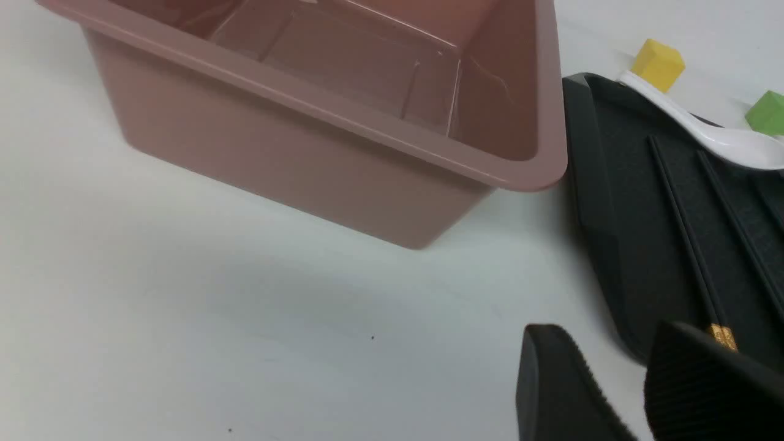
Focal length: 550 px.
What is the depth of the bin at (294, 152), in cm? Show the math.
Actual span: about 20.3 cm
Edge pixels: (118, 124), (563, 124)
Span in pixels = 563 - 118 = 445 px
Depth = focal length * actual span / span in pixels = 550 * 20.3 / 445 = 25.1 cm
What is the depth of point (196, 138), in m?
0.247
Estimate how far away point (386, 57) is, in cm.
41.8
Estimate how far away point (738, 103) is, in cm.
61.8
